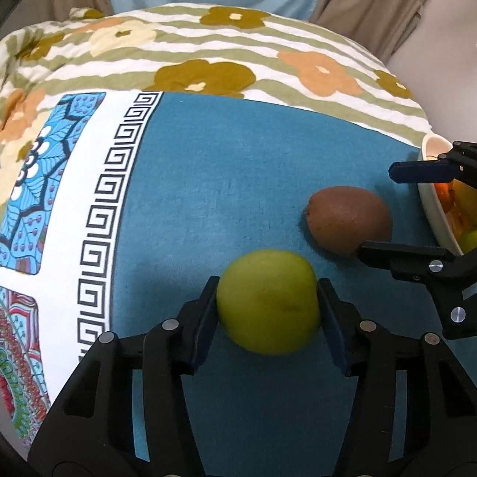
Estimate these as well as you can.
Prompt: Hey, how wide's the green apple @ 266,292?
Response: 0.046 m

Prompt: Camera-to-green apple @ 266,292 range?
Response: 0.087 m

